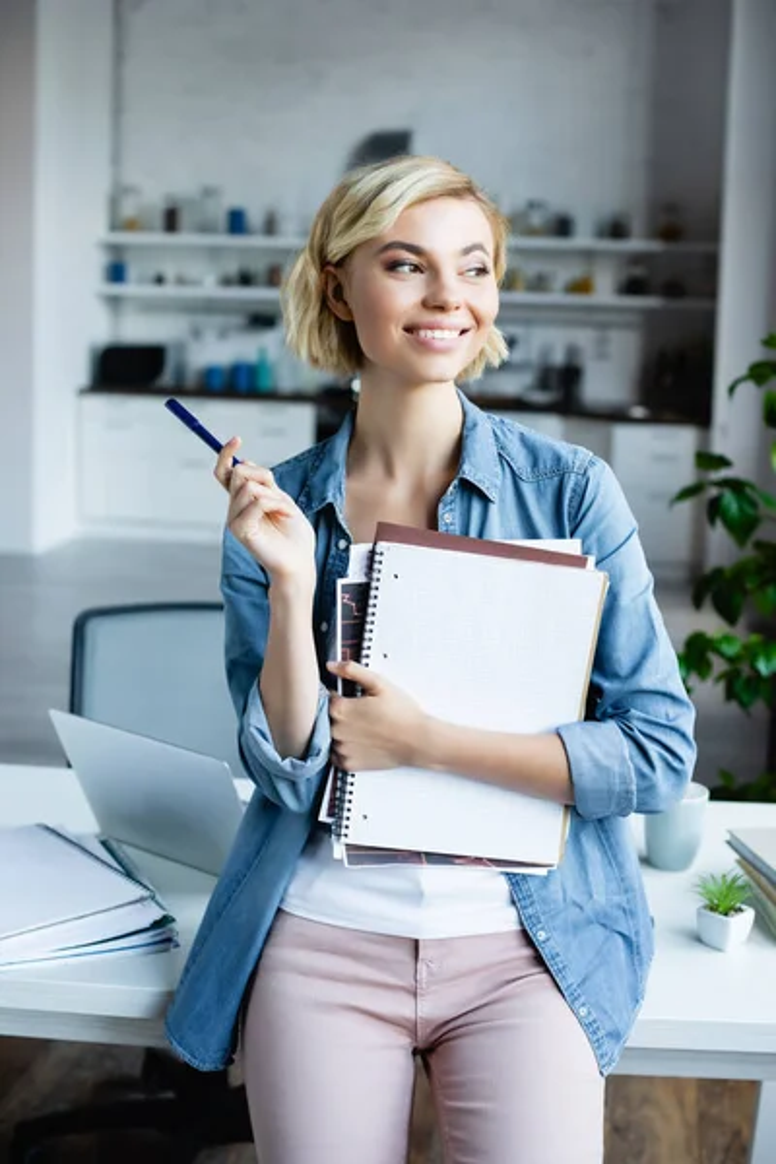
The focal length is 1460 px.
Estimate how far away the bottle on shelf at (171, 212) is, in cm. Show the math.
Edges: (171, 196), (171, 233)
Actual size ≈ 22.4 cm
Size in pixels = 233 − 196 = 37 px
Distance from the camera = focal length × actual size / size in pixels = 1460 × 22.4 / 37 = 883.9 cm
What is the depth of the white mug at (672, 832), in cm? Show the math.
Edges: (689, 783), (689, 867)
Actual size ≈ 9.1 cm
Size in pixels = 867 − 783 = 84 px
Distance from the camera = focal length × actual size / size in pixels = 1460 × 9.1 / 84 = 158.2 cm
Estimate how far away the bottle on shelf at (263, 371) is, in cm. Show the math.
Edges: (264, 349), (264, 394)
Actual size ≈ 27.3 cm
Size in pixels = 394 − 349 = 45 px
Distance from the camera = focal length × actual size / size in pixels = 1460 × 27.3 / 45 = 885.7 cm
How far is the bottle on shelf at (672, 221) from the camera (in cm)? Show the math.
Edges: (670, 201), (670, 242)
Actual size ≈ 24.2 cm
Size in pixels = 242 − 201 = 41 px
Distance from the camera = focal length × actual size / size in pixels = 1460 × 24.2 / 41 = 861.8 cm
